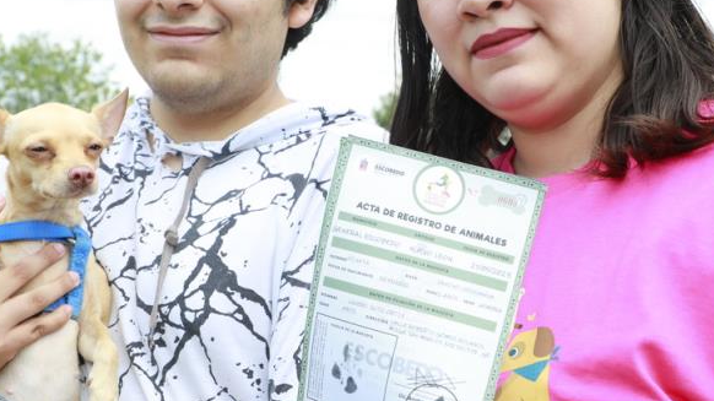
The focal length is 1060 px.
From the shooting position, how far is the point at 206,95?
2507 mm

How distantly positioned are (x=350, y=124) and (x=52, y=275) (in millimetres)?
805

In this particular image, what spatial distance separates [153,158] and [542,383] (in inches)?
51.0

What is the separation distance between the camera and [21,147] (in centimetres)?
259

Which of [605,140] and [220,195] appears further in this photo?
[220,195]

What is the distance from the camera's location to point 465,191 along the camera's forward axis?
1.62 meters

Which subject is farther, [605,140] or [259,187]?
[259,187]

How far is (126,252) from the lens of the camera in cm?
249

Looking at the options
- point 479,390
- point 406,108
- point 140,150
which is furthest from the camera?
point 140,150

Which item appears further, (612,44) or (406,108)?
(406,108)

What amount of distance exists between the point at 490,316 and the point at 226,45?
1160 millimetres

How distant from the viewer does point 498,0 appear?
5.74ft

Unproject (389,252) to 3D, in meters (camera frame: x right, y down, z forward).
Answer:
(0.05, 0.08, 1.63)

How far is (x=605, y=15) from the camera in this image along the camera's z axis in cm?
180

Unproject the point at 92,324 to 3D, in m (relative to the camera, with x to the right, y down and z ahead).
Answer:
(-0.63, 0.29, 2.49)

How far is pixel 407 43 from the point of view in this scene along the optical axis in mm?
2240

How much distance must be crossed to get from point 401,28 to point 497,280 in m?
0.82

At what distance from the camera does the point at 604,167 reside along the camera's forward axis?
1756mm

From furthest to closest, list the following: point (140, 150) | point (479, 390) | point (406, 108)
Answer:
point (140, 150)
point (406, 108)
point (479, 390)

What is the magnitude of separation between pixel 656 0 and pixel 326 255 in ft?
2.48

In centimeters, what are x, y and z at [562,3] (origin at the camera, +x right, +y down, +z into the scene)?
(34, -32, 175)

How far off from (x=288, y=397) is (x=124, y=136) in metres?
0.99

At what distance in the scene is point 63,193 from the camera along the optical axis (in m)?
2.47
